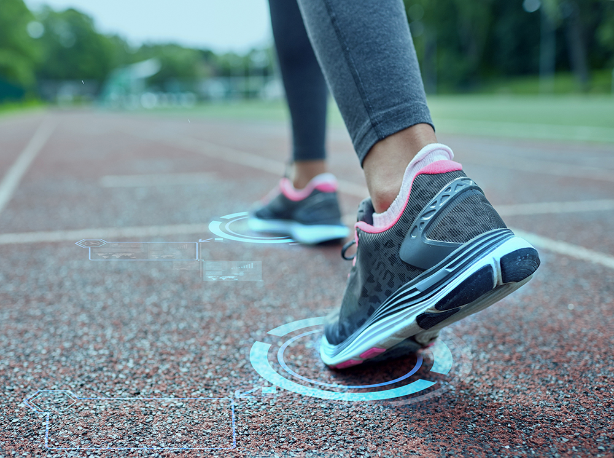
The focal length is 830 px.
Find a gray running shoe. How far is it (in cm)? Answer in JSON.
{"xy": [425, 269], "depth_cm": 82.1}
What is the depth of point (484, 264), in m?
0.77
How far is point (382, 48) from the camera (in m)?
0.87
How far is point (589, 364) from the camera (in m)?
0.93
